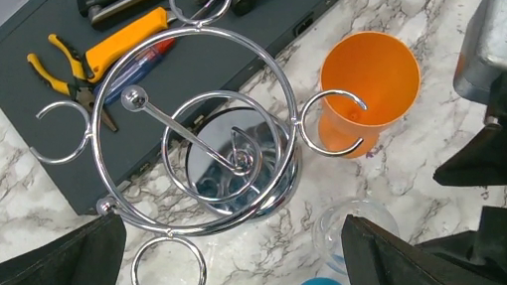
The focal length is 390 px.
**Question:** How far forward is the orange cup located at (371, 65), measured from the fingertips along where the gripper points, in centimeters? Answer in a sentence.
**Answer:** Depth-wise, along the approach, the orange cup located at (371, 65) lies in front of the fingers by 24 cm.

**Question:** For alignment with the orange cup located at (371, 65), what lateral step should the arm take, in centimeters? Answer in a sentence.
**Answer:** Lining my fingers up with the orange cup located at (371, 65) takes a sideways move of 12 cm right.

